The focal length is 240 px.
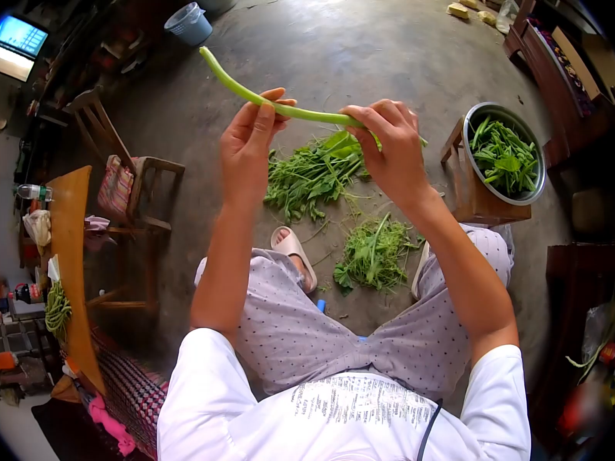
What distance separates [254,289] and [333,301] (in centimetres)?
47.2

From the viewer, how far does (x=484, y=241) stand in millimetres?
286

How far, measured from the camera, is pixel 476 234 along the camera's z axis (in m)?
0.306

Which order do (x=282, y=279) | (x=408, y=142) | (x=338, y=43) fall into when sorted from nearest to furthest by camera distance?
1. (x=408, y=142)
2. (x=282, y=279)
3. (x=338, y=43)

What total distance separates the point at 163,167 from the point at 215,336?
894mm

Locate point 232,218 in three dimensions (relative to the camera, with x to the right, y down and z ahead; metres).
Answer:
(-0.086, -0.013, 0.261)

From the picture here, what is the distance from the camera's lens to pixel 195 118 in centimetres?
104.8

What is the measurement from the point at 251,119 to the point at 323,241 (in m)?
0.647

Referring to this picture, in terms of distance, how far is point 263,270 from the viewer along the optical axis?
0.469 meters

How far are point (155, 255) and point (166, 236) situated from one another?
12.2 cm

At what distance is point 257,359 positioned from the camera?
40.1 centimetres

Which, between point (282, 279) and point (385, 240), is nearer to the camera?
point (282, 279)

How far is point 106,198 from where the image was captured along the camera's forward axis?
83.6 cm

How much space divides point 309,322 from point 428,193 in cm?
35.4

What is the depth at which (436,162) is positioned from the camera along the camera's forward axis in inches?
30.06

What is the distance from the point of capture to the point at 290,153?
2.920 ft

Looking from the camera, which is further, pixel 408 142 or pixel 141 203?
pixel 141 203

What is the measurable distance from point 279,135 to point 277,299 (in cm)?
67.6

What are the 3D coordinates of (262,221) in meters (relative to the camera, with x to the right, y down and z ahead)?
(-0.174, -0.035, 0.909)

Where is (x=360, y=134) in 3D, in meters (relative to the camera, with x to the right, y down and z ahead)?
(0.062, -0.111, 0.254)

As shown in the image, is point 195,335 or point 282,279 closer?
point 195,335

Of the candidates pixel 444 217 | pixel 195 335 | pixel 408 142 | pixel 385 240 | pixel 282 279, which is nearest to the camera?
pixel 408 142

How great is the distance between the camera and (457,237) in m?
0.237
